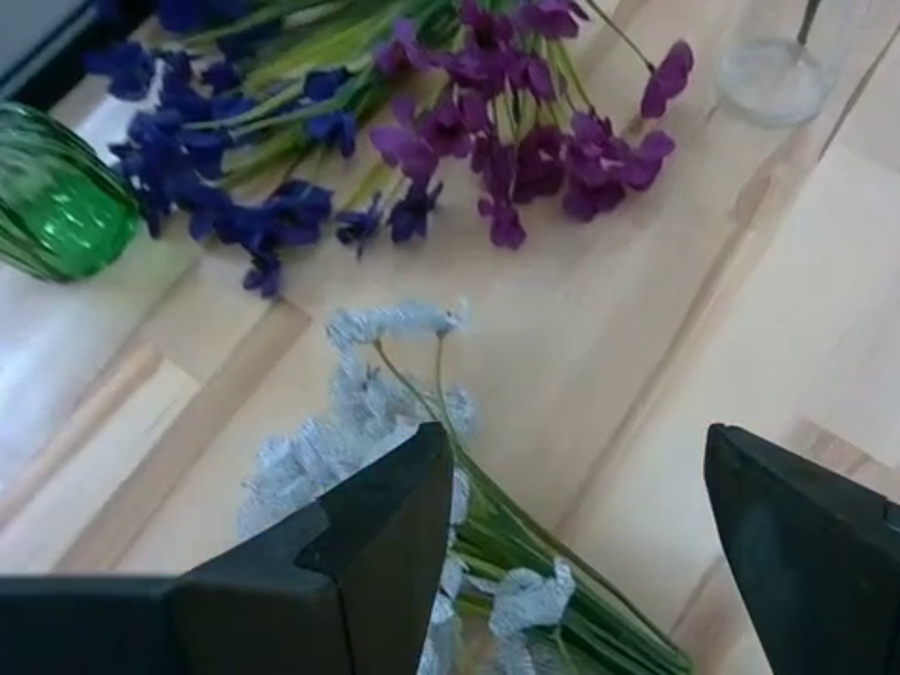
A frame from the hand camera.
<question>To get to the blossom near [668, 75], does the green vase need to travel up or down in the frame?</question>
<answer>up</answer>
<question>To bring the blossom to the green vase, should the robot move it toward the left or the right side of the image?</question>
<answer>left</answer>
